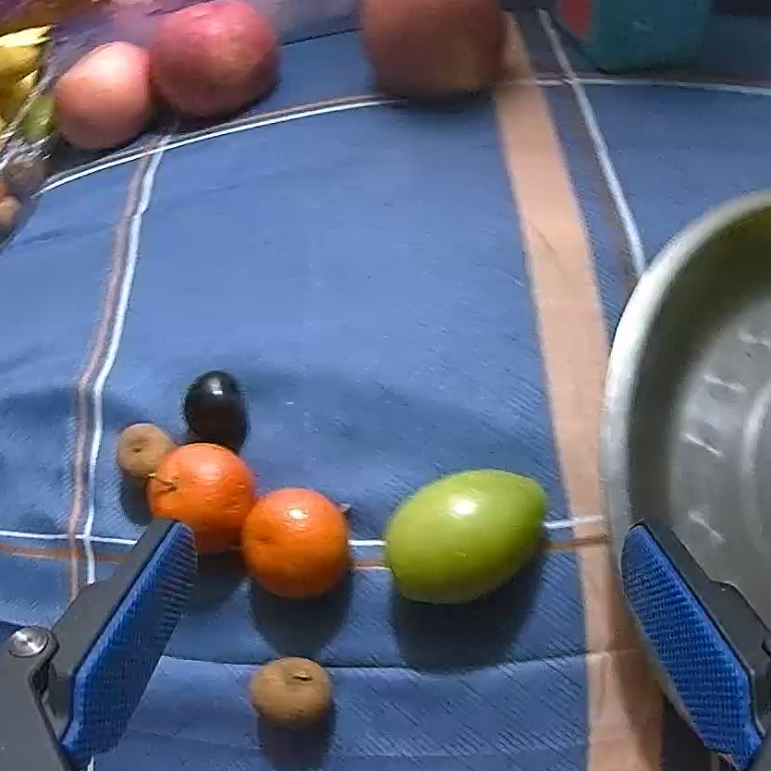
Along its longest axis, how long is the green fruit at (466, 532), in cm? 5.3 cm
